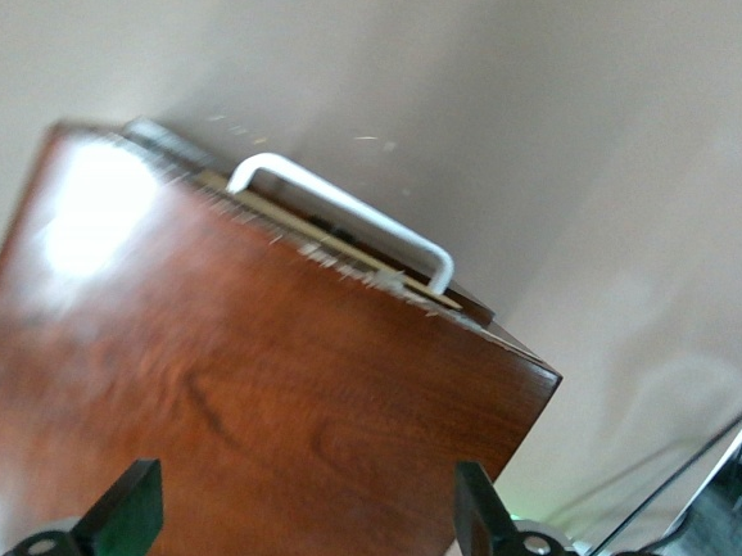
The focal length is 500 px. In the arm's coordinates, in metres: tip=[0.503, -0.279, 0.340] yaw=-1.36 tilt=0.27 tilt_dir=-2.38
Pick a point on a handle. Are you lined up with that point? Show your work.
Handle: at (275, 163)
Where the gripper would land: (287, 320)
Gap right in the picture: about -0.001 m
Gap up in the picture: about 0.085 m
Picture right, in the arm's axes = (cos(yaw), sin(yaw)) = (cos(-1.36), sin(-1.36)) = (0.209, -0.978)
Picture up, in the arm's axes = (-sin(yaw), cos(yaw)) = (0.978, 0.209)
Move = gap right * picture right + gap up * picture up = -0.001 * (0.209, -0.978) + 0.085 * (0.978, 0.209) = (0.083, 0.019) m
New position = tip + move = (0.503, -0.279) + (0.083, 0.019) = (0.586, -0.260) m
Distance to move = sqrt(0.083^2 + 0.019^2) = 0.085 m
Lined up (within 0.02 m)? 0.085 >= 0.02, so no
